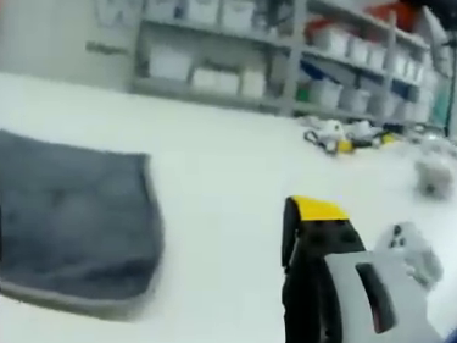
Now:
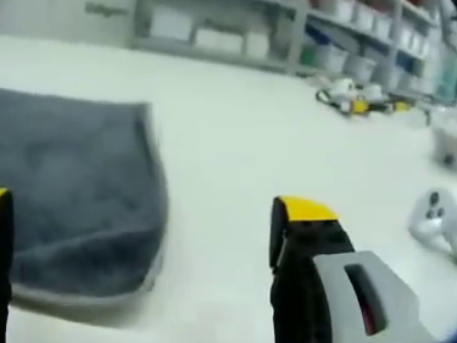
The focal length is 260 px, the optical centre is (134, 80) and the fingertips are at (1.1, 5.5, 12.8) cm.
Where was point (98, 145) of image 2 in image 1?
[104, 191]
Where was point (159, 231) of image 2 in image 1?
[156, 257]
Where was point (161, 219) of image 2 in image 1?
[158, 248]
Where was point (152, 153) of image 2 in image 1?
[150, 198]
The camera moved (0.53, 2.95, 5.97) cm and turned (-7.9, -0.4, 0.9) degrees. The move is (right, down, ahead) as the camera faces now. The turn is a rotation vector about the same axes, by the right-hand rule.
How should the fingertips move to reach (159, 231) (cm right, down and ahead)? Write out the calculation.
In image 1: (156, 257)
Lens distortion: too large to triangulate
Estimated depth ≈ 15.5 cm
Right of the camera ≈ 1.7 cm
Down from the camera ≈ 10.2 cm
From the fingertips = (right, down, depth) - fingertips = (1.7, 10.2, 15.5) - (1.1, 5.5, 12.8) = (0.6, 4.7, 2.7) cm
Between the fingers? no
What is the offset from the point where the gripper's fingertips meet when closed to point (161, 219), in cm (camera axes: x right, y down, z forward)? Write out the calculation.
In image 1: (158, 248)
Lens distortion: too large to triangulate
Estimated depth ≈ 17.1 cm
Right of the camera ≈ 2.0 cm
Down from the camera ≈ 10.2 cm
From the fingertips = (right, down, depth) - fingertips = (2.0, 10.2, 17.1) - (1.1, 5.5, 12.8) = (0.9, 4.7, 4.3) cm
Between the fingers? no
